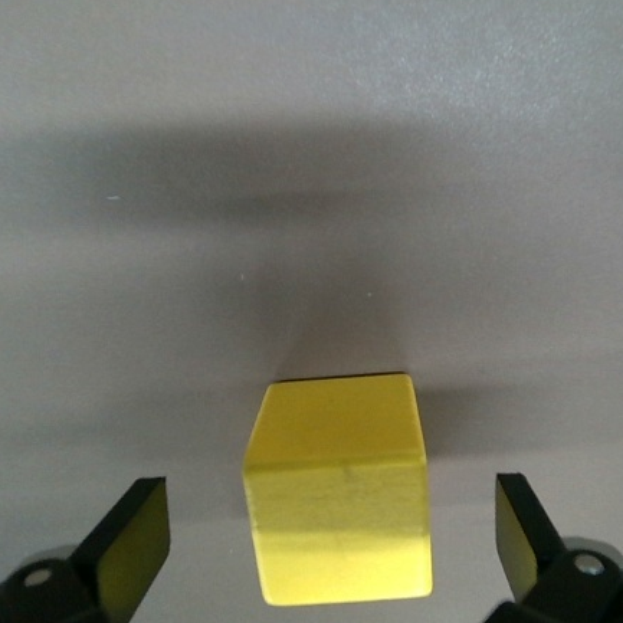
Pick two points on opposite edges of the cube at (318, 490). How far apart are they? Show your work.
Actual span ≈ 4.8 cm
Edges: (247, 496), (428, 483)
Span in the image = √((428 − 247)² + (496 − 483)²) = 181 px
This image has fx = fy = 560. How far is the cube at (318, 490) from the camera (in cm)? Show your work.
Depth = focal length × actual span ÷ span in the image = 560 × 4.8 ÷ 181 = 14.9 cm
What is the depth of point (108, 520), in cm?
12.5
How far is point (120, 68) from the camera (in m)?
0.164
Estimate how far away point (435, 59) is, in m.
0.165
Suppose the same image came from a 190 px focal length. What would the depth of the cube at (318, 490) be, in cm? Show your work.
Depth = focal length × actual span ÷ span in the image = 190 × 4.8 ÷ 181 = 5.0 cm
